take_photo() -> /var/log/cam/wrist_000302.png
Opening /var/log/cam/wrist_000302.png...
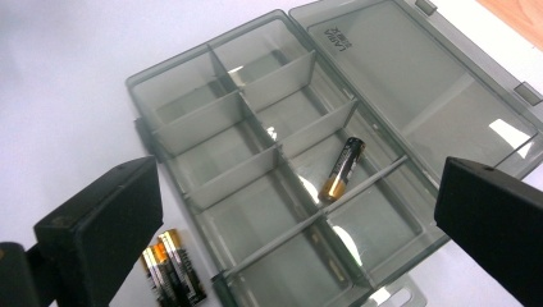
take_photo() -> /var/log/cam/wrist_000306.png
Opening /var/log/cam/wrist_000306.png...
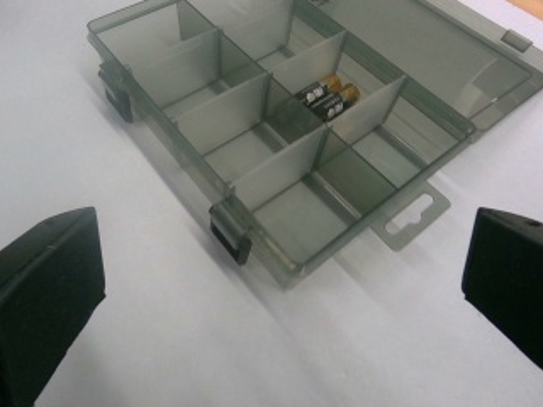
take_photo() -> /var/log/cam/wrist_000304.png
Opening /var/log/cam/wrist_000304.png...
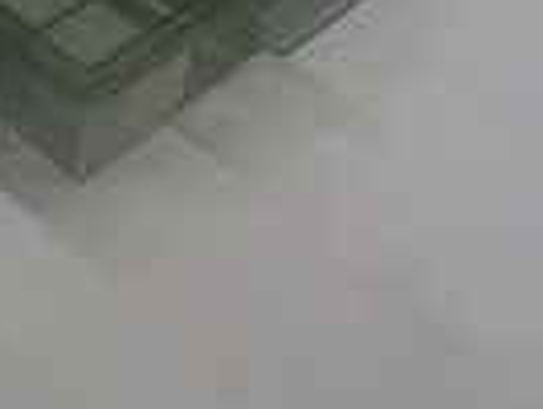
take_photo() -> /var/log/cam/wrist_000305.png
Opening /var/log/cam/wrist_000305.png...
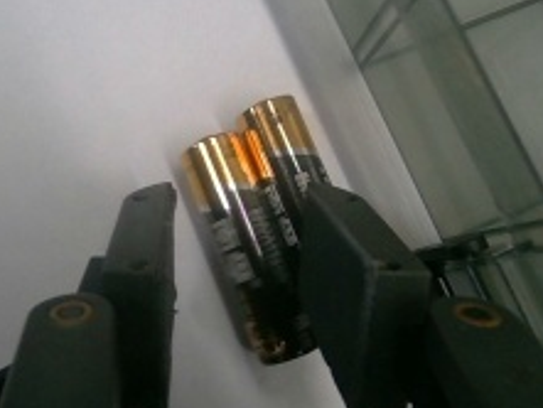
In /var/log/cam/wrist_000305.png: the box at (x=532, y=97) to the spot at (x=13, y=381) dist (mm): 132
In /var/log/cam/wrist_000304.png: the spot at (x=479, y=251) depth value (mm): 234
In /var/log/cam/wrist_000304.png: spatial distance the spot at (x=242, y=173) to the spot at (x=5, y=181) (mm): 60
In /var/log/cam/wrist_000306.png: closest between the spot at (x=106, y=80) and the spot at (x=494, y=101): spot at (x=106, y=80)
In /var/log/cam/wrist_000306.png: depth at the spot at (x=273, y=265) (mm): 171
